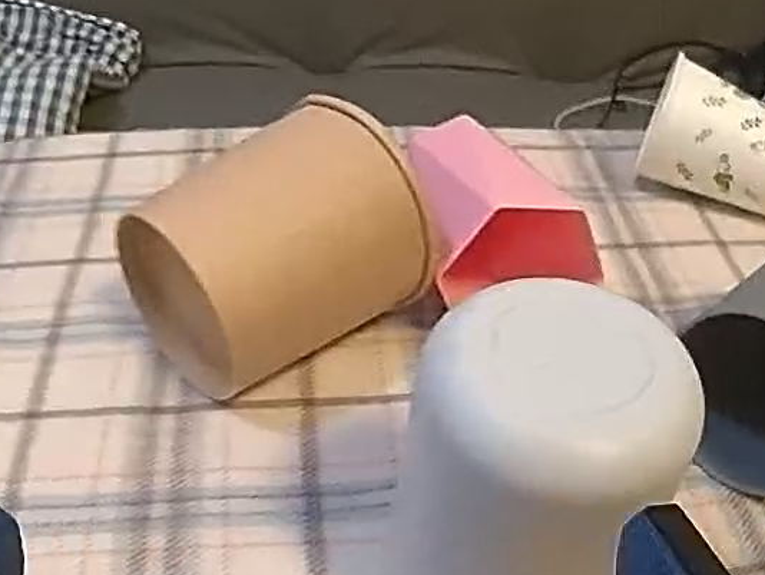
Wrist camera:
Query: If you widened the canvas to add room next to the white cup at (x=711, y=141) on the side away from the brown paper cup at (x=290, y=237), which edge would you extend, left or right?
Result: Right
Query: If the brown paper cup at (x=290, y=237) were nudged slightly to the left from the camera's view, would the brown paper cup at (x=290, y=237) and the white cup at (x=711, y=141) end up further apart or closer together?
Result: Further apart
